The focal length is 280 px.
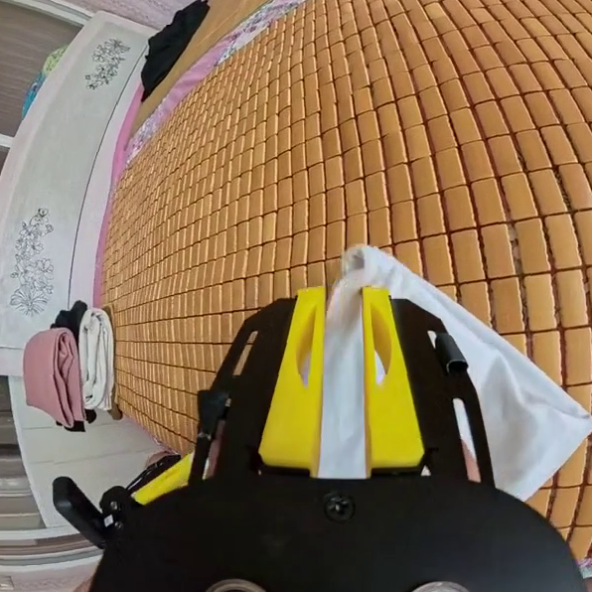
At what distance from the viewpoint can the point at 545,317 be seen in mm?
141

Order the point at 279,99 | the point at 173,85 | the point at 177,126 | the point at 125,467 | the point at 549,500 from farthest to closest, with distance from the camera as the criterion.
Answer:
the point at 125,467 > the point at 173,85 > the point at 177,126 > the point at 279,99 > the point at 549,500

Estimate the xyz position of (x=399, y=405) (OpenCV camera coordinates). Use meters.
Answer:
(0.027, 0.029, 0.067)

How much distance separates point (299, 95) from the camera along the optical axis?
0.331 m

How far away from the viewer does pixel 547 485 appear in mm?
120

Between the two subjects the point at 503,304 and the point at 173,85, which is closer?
the point at 503,304

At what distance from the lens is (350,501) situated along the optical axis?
4.5 cm

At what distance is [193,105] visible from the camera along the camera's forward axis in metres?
0.577

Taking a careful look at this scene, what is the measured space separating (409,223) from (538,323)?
0.131 m

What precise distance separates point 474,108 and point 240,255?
316 mm

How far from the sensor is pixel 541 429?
0.131 m

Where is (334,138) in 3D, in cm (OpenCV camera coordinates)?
(3.9, -17.9, 28.4)

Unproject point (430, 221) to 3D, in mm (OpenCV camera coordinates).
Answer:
(109, -62, 205)

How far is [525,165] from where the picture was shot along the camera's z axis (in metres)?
0.153

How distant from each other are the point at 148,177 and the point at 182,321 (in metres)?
0.500

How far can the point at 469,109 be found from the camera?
0.184 m

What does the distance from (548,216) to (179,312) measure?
1.644ft

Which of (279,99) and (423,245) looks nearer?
(423,245)

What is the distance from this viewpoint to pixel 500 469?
5.77 inches

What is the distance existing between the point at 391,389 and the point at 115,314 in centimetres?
87.7

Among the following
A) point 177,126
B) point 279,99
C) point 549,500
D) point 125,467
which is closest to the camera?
point 549,500

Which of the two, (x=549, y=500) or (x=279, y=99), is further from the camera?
(x=279, y=99)

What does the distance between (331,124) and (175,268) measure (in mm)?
360
